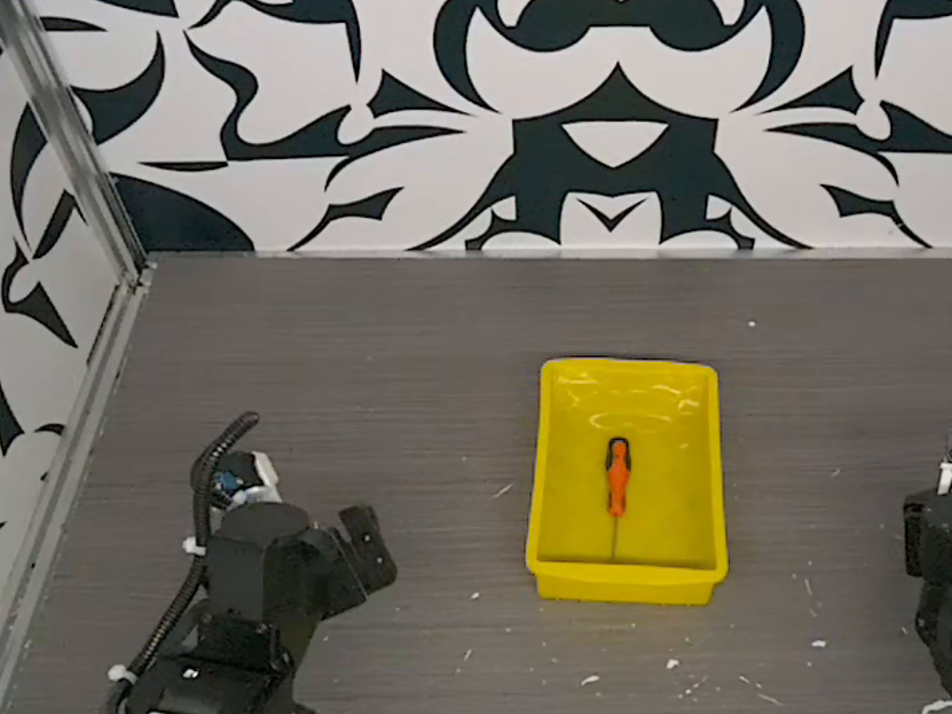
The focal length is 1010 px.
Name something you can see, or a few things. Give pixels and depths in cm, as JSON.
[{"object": "orange black screwdriver", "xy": [619, 455], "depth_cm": 102.6}, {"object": "yellow plastic bin", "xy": [666, 544], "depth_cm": 99.1}]
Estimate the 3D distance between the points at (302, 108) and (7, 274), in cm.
35.0
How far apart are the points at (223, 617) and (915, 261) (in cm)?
94.2
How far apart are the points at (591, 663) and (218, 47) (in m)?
0.728
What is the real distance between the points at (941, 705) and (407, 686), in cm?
46.9
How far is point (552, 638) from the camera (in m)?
0.934
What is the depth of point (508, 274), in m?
1.253
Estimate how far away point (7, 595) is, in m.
1.010
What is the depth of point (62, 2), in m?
1.014
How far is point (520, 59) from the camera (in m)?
1.077
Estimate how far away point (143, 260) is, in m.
1.271
